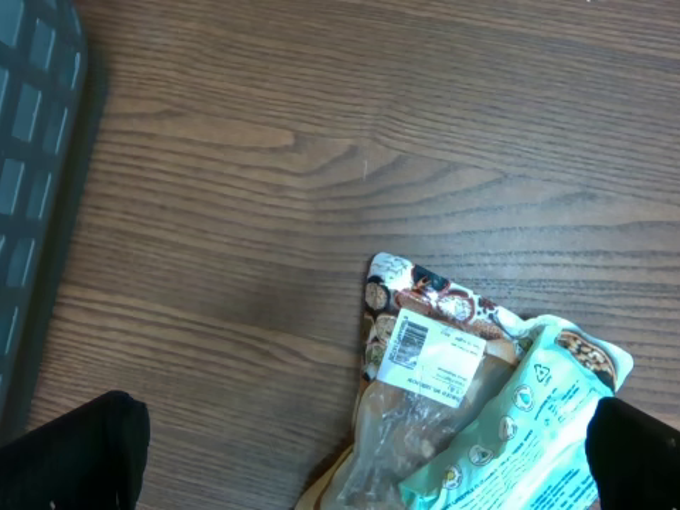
fingertips to the teal packet located at (512, 465), forward component along the gripper's axis only? No need to be exact.
=> 8 cm.
According to the camera on the gripper, do we move up or down to point at the teal packet located at (512, 465)?
=> Down.
how much to nudge the hand left or right for the teal packet located at (512, 465)
No need to be exact.
=> 7 cm to the right.
